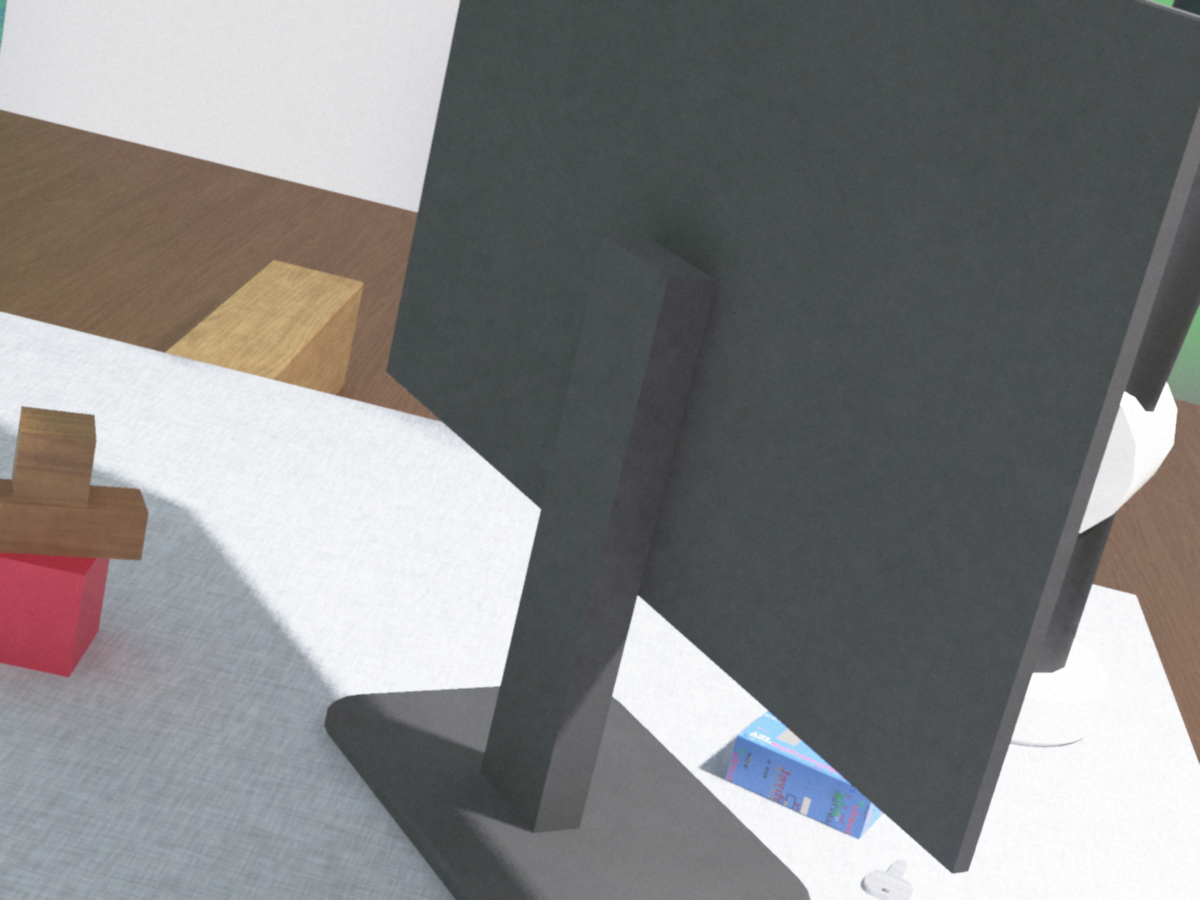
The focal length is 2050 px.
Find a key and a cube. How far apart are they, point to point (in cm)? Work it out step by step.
Key: pixel (889, 883), depth ≈ 98.7 cm
Cube: pixel (54, 457), depth ≈ 98.1 cm
Offset across the image ≈ 45.0 cm
Depth offset = 98.7 - 98.1 = 0.6 cm
Distance = sqrt(offset across the image^2 + depth offset^2) = sqrt(45.0^2 + 0.6^2) = 45.0 cm
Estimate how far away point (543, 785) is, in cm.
93.6
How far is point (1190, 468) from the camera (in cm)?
466.2
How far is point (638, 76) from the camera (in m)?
0.92
